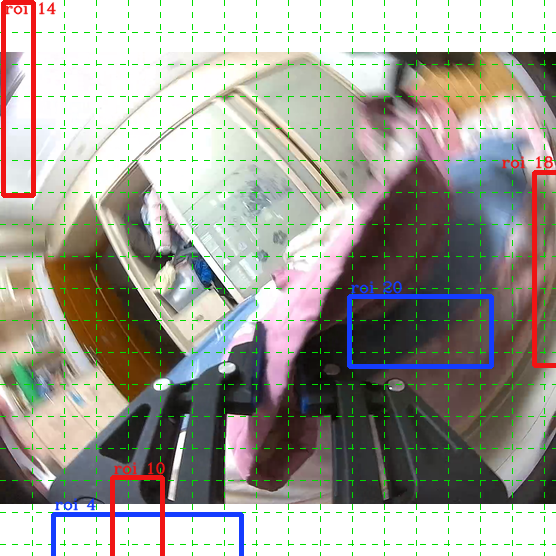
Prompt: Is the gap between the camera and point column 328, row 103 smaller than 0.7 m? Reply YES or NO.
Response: NO

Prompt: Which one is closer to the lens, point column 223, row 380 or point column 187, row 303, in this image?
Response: point column 223, row 380

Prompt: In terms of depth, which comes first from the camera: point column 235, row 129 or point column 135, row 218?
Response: point column 235, row 129

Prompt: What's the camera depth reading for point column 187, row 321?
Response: ~1.45 m

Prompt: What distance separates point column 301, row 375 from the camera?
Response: ~0.07 m

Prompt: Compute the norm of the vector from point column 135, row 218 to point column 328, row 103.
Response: ~1.87 m

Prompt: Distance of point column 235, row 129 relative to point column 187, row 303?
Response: ~1.34 m

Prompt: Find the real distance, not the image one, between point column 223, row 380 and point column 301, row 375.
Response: ~0.03 m

